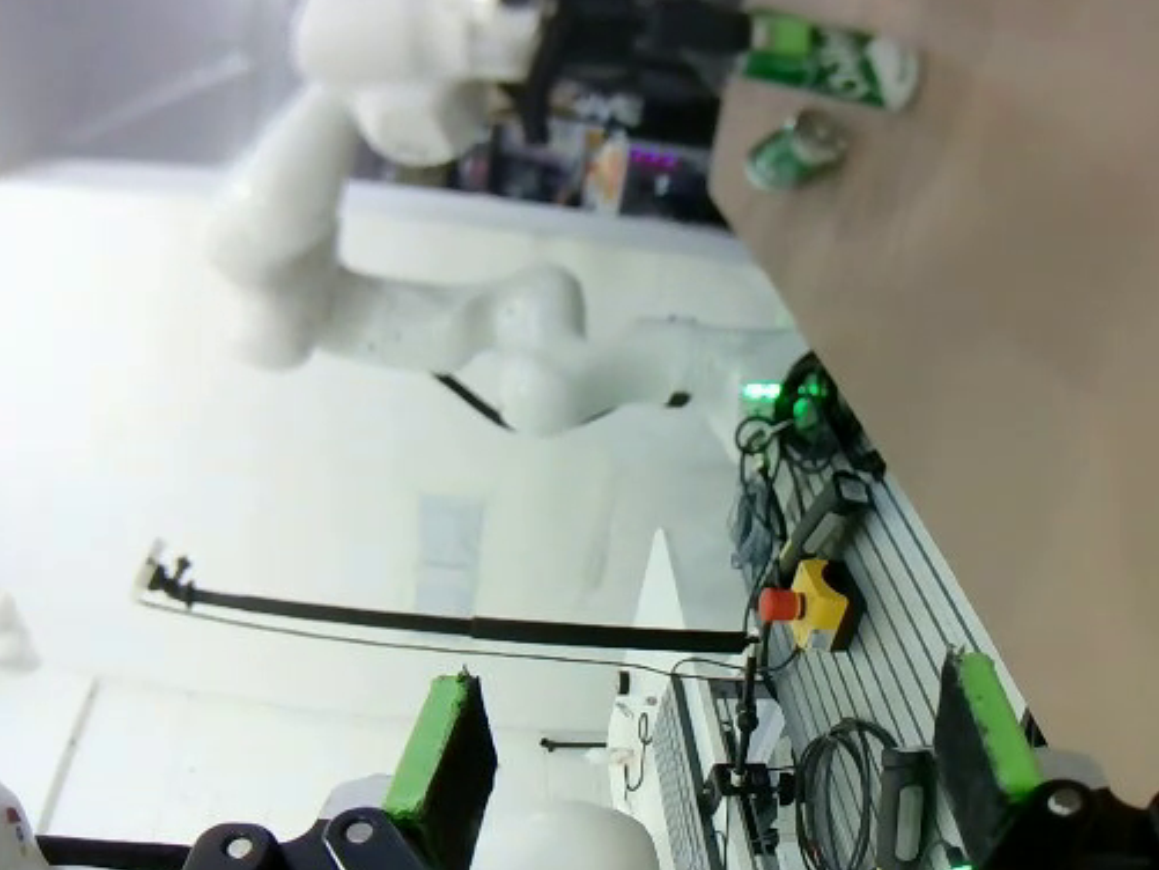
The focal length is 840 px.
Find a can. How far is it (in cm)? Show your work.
Pixel: (799, 153)
Edge pixels: (780, 131), (812, 179)
Span in pixels = sqrt((812 - 780)^2 + (179 - 131)^2) = 58 px
Real span: about 5.2 cm
Depth = focal length * real span / span in pixels = 840 * 5.2 / 58 = 75.3 cm
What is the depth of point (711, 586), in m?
1.373
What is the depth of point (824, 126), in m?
0.719
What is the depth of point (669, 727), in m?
1.362
